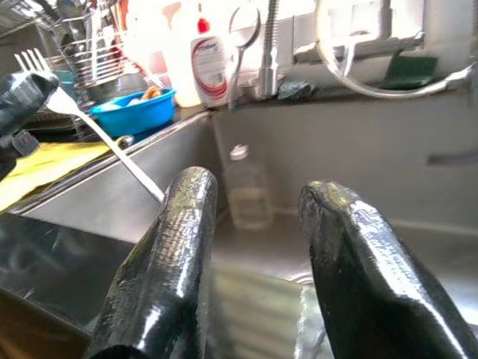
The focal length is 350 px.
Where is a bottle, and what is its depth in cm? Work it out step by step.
Pixel: (250, 207)
Opposite edges: (238, 144), (254, 229)
Apparent size = sqrt((254 - 238)**2 + (229 - 144)**2) = 86 px
True size ~ 16.3 cm
Distance = focal length * true size / apparent size = 350 * 16.3 / 86 = 66.3 cm
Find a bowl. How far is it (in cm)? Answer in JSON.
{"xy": [120, 119], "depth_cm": 58.5}
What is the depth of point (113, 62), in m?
0.71
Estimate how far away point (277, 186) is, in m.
0.67
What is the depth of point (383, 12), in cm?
47.0
